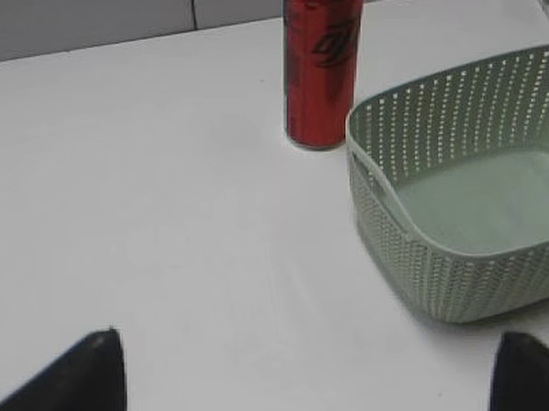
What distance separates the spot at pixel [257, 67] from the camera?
approx. 24.9 inches
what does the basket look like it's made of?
molded plastic
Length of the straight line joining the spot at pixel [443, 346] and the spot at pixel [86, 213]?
approx. 10.8 inches
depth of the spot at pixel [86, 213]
approx. 20.0 inches
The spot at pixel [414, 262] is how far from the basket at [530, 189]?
approx. 6.6 inches
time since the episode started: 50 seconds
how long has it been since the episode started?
it's been 50 seconds since the episode started.
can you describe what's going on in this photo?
a pale grey-green basket with small holes in its sides sits on a white table, partly cut off by the right edge. a red can with dark markings stands behind it, near the back of the table. two dark gripper tips poke in at the bottom corners.
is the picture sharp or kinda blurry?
a bit soft, low resolution
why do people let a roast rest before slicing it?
resting helps the meat hold onto its juices, so less runs out when you cut it.
